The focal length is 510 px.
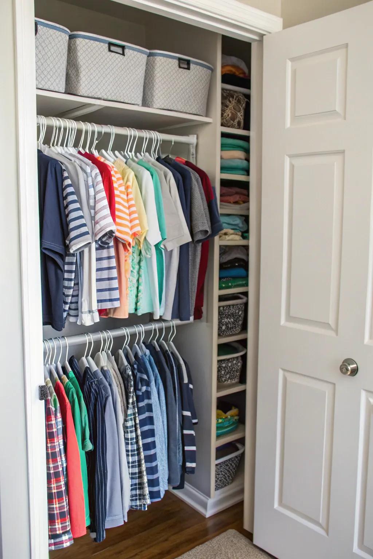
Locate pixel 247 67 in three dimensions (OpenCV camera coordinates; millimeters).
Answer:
(327, -1132, 2721)

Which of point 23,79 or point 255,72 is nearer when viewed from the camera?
point 23,79

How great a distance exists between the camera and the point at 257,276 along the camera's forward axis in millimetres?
2172

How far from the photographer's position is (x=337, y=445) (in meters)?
1.85

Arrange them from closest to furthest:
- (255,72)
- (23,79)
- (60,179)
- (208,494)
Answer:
(23,79)
(60,179)
(255,72)
(208,494)

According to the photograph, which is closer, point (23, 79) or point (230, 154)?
point (23, 79)

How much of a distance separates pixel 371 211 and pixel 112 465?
1.35m

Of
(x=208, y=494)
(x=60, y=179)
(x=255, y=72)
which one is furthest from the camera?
(x=208, y=494)

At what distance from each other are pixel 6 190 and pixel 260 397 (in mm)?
1298

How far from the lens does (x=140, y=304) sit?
212 cm

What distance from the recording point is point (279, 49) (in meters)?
1.95

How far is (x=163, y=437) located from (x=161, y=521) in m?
0.51

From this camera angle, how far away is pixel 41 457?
166cm

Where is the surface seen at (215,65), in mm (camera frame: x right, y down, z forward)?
(128, -956, 2281)

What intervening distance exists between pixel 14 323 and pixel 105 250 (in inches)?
18.2

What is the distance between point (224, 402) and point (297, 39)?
185cm

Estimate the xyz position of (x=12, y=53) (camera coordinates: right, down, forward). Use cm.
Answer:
(-51, -67, 151)

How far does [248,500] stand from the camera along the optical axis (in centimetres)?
229

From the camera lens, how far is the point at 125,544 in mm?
2279

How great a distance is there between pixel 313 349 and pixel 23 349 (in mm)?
1040

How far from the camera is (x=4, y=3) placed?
148 cm

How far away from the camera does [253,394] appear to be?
2.23 metres

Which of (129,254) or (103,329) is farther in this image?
(103,329)
